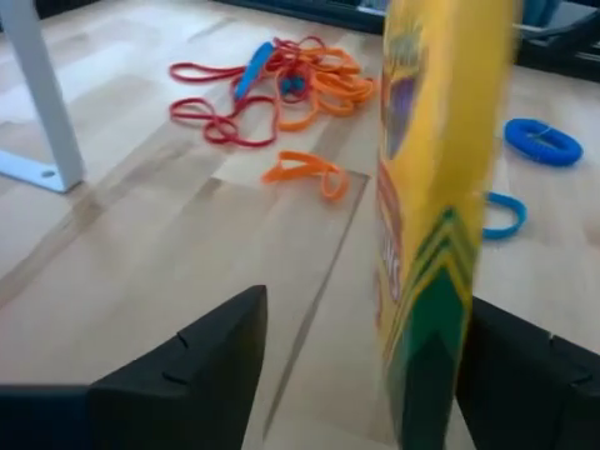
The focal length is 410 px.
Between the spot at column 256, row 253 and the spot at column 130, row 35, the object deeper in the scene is the spot at column 130, row 35.
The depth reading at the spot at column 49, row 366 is 150 mm.
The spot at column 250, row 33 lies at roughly 431 mm from the camera.
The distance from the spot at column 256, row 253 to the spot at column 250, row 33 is 318 mm.
